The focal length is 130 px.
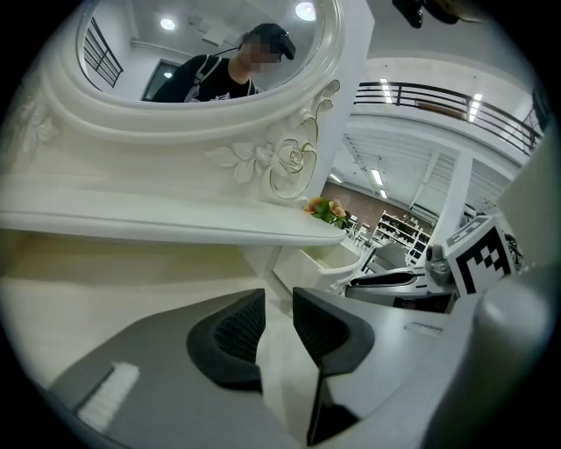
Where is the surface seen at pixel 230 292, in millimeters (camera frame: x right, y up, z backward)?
(-62, -86, -149)

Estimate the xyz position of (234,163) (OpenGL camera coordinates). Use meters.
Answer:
(-0.070, 0.093, -0.187)

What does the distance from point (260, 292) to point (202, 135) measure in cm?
18.8

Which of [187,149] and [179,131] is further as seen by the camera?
[187,149]

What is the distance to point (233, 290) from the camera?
15.3 centimetres

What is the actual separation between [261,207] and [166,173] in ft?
0.48

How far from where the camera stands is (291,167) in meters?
0.23

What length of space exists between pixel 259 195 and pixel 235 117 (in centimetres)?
13.5

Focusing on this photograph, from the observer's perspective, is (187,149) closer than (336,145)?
Yes

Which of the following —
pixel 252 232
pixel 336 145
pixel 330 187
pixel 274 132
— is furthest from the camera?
pixel 330 187

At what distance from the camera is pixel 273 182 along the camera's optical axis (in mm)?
243

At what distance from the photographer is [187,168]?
0.15 m

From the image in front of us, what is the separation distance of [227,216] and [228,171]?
0.326 feet

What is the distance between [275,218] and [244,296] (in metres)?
0.11

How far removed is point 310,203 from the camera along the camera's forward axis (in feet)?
1.09

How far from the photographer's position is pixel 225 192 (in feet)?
0.65

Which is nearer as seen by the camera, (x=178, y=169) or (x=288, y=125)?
(x=178, y=169)

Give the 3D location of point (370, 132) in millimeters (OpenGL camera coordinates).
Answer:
(1660, 1683, -1877)

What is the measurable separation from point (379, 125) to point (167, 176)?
2832 millimetres

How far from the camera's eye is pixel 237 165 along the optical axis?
191mm

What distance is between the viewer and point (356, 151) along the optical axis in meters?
2.98

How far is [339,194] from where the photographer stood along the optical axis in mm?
4586

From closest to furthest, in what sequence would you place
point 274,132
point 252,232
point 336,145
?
1. point 252,232
2. point 274,132
3. point 336,145
